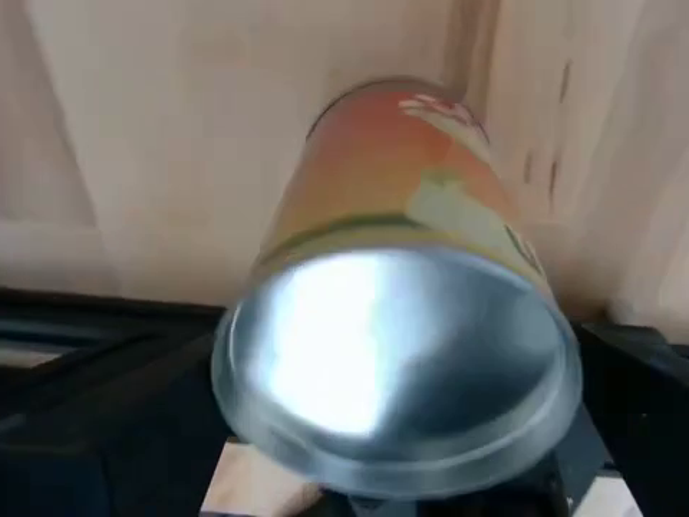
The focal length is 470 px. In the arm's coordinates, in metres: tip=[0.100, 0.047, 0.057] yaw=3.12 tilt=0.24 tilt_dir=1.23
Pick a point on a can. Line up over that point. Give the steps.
Can: pixel (398, 372)
Spot straight below the gripper: (414, 340)
Error right in the image ≈ -0.003 m
Error up in the image ≈ 0.011 m, ignoring height (the point only appears below the landing spot because of the viewpoint)
Image right, in the arm's axes = (cos(yaw), sin(yaw)) = (cos(3.12), sin(3.12)) = (-1.000, 0.022)
Image up, in the arm's axes = (-sin(yaw), cos(yaw)) = (-0.022, -1.000)
Move = error right × image right + error up × image up = -0.003 × (-1.000, 0.022) + 0.011 × (-0.022, -1.000) = (0.003, -0.011) m
New position = tip + move = (0.100, 0.047) + (0.003, -0.011) = (0.103, 0.036) m
Distance to move = √(0.003² + (-0.011)²) = 0.011 m
Lined up already (within 0.02 m)? 0.011 < 0.02, so yes
